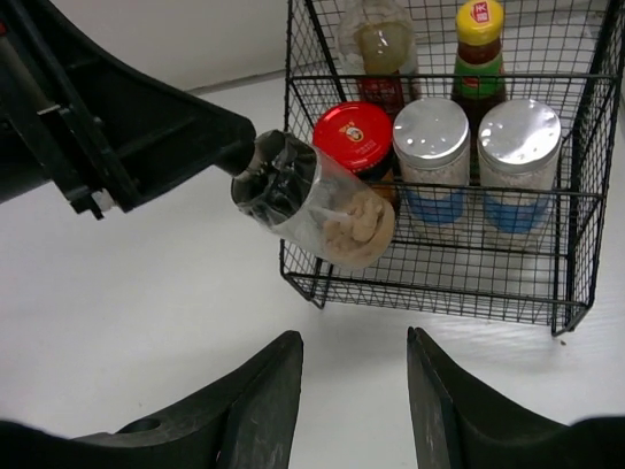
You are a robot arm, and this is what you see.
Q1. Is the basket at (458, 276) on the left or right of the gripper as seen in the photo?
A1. Right.

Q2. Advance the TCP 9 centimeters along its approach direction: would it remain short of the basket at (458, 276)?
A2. Yes.

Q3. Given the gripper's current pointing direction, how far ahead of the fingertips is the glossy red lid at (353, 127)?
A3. 250 millimeters.

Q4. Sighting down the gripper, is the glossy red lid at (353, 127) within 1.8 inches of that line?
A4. No.

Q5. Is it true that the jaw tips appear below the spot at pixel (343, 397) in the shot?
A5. No.

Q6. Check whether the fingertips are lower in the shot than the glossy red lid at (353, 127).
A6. Yes.

